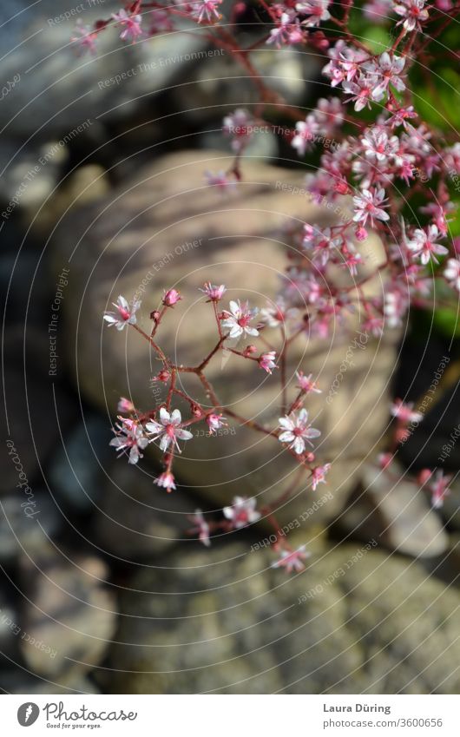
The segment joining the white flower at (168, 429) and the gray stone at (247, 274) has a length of 72 mm.
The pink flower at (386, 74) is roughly 11 mm across.
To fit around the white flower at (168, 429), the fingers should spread 10 mm.
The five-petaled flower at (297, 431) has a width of 10 mm.
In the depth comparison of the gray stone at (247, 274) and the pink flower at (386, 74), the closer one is the pink flower.
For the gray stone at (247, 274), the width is 112 mm.
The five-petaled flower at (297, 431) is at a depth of 270 mm.
